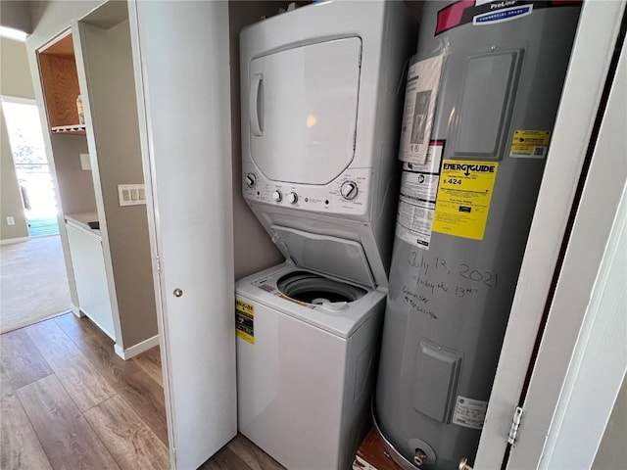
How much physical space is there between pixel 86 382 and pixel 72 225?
1228 mm

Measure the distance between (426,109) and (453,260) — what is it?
1.50 feet

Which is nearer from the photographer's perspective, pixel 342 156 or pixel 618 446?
pixel 618 446

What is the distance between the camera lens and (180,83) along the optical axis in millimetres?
1007

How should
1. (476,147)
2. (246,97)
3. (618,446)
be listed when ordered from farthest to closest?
(246,97) → (476,147) → (618,446)

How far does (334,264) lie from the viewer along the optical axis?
1.46 m

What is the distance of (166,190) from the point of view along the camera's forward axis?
3.39ft

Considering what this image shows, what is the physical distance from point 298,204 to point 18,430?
2.01 meters

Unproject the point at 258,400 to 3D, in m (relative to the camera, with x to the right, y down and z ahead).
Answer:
(-0.27, 0.82, 1.43)

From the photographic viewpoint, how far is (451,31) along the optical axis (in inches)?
30.6

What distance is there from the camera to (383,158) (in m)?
1.04

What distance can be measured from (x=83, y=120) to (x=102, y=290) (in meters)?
1.23

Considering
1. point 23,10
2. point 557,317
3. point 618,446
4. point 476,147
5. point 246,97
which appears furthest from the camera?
point 23,10

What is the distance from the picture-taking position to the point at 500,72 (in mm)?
709

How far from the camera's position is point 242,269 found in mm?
1522

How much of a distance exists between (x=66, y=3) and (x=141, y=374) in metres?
2.44

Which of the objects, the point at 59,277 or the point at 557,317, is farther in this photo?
the point at 59,277

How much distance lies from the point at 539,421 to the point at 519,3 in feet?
2.87

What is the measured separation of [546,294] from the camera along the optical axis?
1.56ft

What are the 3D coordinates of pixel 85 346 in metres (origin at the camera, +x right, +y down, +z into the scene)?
(-1.80, 0.88, 2.30)

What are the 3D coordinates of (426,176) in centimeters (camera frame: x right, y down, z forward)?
(34, -18, 89)

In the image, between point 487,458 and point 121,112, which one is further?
point 121,112

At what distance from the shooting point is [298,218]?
1.30 m
